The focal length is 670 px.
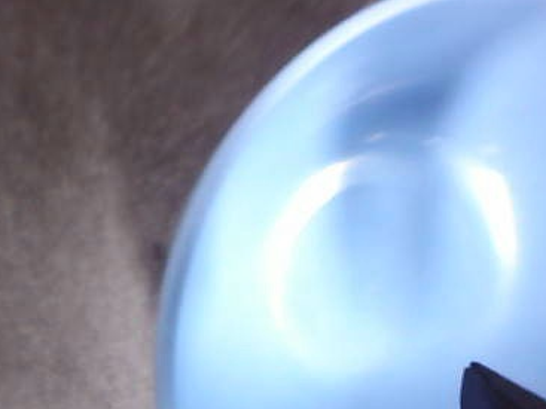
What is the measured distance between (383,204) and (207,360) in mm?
62

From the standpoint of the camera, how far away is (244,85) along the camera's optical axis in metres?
0.167

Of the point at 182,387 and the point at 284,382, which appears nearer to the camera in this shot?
the point at 182,387

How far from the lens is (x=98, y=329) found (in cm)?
15.9

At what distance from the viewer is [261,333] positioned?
166mm

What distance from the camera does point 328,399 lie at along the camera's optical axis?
17.4 cm

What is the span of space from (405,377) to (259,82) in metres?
0.085

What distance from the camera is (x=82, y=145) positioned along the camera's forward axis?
0.508ft

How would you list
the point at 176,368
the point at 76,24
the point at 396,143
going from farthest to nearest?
1. the point at 396,143
2. the point at 76,24
3. the point at 176,368

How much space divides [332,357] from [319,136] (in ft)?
0.188

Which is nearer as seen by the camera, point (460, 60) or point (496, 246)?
point (460, 60)

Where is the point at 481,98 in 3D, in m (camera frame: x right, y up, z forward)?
(0.048, 0.025, 0.164)

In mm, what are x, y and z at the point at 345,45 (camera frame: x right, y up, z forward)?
(13, 30, 128)

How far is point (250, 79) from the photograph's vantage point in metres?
0.167

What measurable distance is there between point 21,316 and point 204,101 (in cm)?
6.7

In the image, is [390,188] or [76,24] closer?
[76,24]

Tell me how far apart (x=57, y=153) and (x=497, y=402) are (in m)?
0.105

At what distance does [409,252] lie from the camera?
7.09 inches

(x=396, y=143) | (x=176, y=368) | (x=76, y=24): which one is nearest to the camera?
(x=176, y=368)

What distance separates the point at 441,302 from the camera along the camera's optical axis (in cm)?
18.2

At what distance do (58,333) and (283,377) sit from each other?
0.184 ft

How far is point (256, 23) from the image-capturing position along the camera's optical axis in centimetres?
16.6

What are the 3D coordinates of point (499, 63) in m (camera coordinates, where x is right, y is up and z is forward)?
(0.049, 0.031, 0.153)
